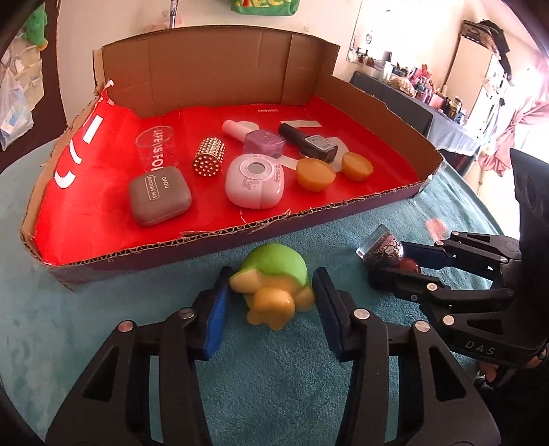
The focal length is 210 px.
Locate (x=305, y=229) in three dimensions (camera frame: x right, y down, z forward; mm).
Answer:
(26, 8, 166)

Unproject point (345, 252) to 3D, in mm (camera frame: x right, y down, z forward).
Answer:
(57, 26, 157)

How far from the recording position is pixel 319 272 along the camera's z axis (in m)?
0.111

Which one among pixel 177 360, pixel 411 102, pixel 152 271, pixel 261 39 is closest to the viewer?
pixel 177 360

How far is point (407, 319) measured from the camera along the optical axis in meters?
0.122

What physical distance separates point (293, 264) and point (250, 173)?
0.257 feet

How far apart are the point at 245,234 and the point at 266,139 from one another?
0.123 m

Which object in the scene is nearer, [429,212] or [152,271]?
[152,271]

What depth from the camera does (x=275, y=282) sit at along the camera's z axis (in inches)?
3.96

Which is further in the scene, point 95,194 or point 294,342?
point 95,194

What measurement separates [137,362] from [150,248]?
5.3 centimetres

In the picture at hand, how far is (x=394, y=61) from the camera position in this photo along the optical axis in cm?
104.7

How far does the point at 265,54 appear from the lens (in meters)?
0.252

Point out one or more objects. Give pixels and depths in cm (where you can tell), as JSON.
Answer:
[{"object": "bottle", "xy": [381, 247], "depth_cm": 13.3}, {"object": "clear cup", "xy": [158, 148]}, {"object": "cardboard box", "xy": [213, 69], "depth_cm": 24.3}, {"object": "studded cylinder", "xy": [208, 157], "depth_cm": 16.6}, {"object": "grey case", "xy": [160, 196], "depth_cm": 13.6}]

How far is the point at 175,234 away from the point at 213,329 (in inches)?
3.33

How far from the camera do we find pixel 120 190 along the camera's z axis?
150 millimetres

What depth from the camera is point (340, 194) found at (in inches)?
7.67

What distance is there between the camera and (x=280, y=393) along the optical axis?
8.6 centimetres
